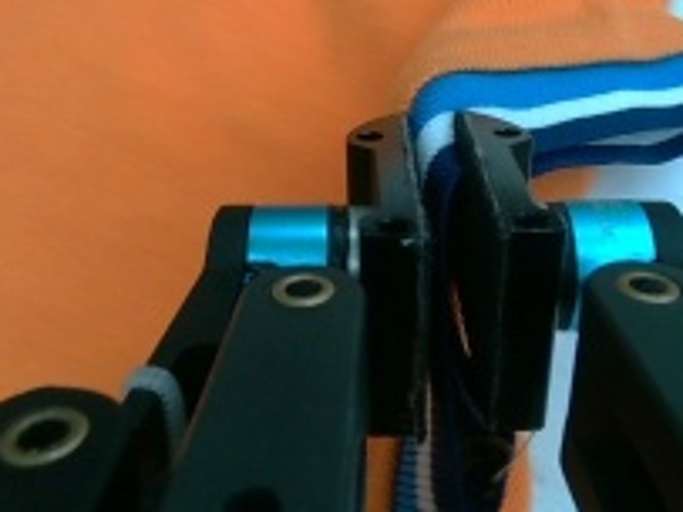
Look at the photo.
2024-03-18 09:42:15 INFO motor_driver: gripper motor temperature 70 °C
Is point (122, 99) at a shallower depth than the spot at (600, 109)? Yes or no?
no

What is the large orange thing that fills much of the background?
A piece of fabric

distance camera point (28, 106)
Report lengths in inches.
6.9 inches

From the camera's point of view, is point (378, 75) or point (624, 432) farther away?
point (378, 75)

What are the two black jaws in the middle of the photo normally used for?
Gripping and holding objects

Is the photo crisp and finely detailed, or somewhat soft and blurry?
It is somewhat soft and blurry.

Camera-to-point (344, 288) range? Report lengths in inches.
3.0 inches

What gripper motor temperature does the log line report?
The log line reports a gripper motor temperature of 70 °C.

